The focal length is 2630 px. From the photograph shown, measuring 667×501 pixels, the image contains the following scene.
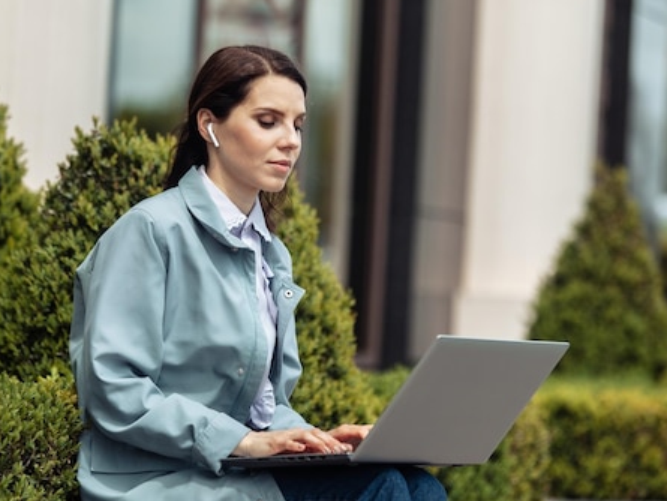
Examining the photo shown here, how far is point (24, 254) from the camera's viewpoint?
7883mm

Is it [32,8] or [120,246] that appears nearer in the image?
[120,246]

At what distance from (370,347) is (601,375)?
2.49 metres

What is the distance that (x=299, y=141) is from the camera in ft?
22.1

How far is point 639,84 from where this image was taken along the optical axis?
22452 millimetres

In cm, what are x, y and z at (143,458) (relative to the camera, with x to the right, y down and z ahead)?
(-46, 50, 637)

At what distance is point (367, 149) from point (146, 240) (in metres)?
11.0

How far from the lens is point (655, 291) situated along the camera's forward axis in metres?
15.5

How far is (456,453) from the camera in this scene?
6491mm

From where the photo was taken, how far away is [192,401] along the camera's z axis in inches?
248

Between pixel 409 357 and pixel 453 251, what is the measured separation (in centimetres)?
96

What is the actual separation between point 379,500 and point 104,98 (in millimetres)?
6444

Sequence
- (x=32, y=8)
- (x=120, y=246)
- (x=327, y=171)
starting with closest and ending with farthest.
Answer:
(x=120, y=246) < (x=32, y=8) < (x=327, y=171)

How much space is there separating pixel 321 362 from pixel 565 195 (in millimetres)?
10572

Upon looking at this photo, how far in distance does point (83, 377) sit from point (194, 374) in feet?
0.89

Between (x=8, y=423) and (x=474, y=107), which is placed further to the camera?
(x=474, y=107)

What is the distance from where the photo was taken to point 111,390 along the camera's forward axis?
20.1 ft

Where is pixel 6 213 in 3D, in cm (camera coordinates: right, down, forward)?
(-109, -12, 873)

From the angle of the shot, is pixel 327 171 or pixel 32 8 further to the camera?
pixel 327 171

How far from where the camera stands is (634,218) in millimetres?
15554

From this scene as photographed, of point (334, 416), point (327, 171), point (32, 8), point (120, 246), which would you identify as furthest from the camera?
point (327, 171)

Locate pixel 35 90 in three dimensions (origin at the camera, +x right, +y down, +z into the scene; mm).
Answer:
(-1301, -696, 11476)

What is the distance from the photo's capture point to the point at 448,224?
17849 mm
